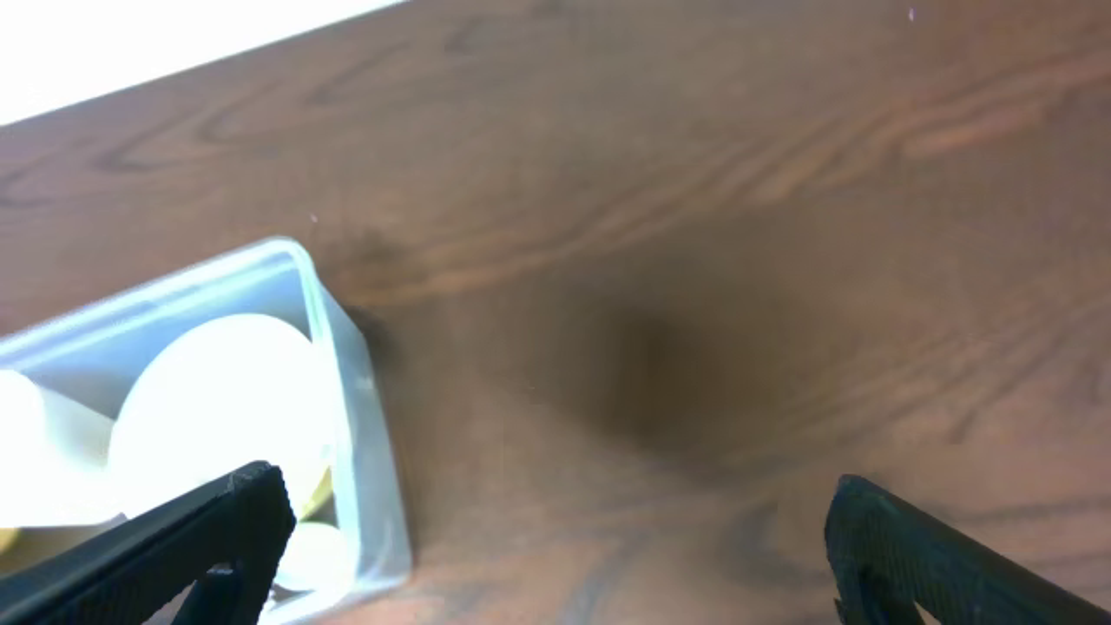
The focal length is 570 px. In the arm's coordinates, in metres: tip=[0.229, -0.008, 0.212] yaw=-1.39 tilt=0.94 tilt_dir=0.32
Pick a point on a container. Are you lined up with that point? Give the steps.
Container: at (82, 353)
Where the gripper would land, going straight down: (628, 585)
Offset right in the picture: about -0.284 m
Offset up in the picture: about 0.108 m
Picture right, in the arm's axes = (cos(yaw), sin(yaw)) = (cos(-1.39), sin(-1.39)) = (0.180, -0.984)
Picture up, in the arm's axes = (-sin(yaw), cos(yaw)) = (0.984, 0.180)
Move = offset right * picture right + offset up * picture up = -0.284 * (0.180, -0.984) + 0.108 * (0.984, 0.180) = (0.055, 0.299) m
New position = tip + move = (0.229, -0.008) + (0.055, 0.299) = (0.284, 0.291) m
Length of the move = sqrt(0.055^2 + 0.299^2) = 0.304 m
Lined up (within 0.02 m)? 0.304 >= 0.02, so no
